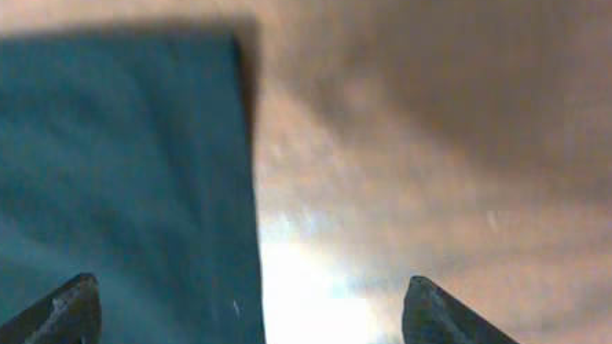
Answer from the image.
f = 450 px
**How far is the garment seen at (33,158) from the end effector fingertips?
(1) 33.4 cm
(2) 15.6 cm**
2

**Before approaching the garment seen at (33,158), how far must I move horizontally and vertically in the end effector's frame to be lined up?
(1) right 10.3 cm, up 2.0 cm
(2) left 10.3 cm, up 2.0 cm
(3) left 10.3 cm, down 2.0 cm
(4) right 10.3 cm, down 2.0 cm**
3

